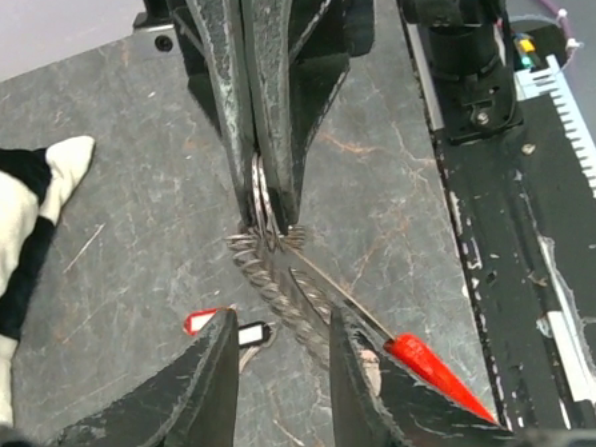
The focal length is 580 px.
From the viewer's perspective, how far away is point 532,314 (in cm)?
44.1

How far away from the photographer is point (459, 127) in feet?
1.821

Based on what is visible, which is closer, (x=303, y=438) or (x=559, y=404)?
(x=559, y=404)

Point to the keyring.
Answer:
(272, 276)

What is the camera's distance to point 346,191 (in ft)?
1.853

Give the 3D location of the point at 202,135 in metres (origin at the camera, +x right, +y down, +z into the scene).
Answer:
(-0.113, -0.102, 0.678)

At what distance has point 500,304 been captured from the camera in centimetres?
45.3

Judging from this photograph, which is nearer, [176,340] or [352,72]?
[176,340]

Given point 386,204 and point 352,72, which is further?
point 352,72

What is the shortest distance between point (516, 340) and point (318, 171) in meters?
0.257

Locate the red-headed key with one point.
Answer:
(203,322)

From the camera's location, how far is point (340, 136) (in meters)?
0.608

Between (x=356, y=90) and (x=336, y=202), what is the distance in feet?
0.488

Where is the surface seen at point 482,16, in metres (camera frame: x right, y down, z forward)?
(0.157, -0.176, 0.502)

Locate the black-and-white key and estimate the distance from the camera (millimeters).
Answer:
[252,330], 507 millimeters

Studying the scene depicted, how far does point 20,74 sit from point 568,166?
794 millimetres

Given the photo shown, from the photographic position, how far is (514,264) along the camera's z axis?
18.43 inches

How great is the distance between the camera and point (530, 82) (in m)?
0.565

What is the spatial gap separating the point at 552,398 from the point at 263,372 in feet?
0.739

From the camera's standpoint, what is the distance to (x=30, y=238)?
24.91 inches
